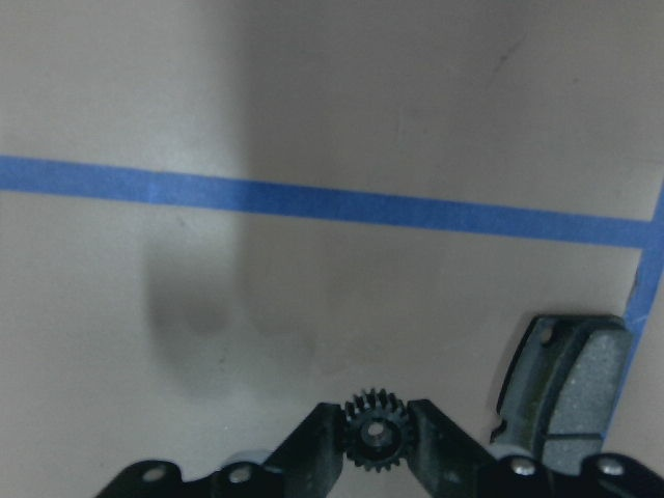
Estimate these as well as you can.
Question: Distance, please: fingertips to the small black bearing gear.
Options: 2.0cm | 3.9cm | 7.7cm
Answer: 2.0cm

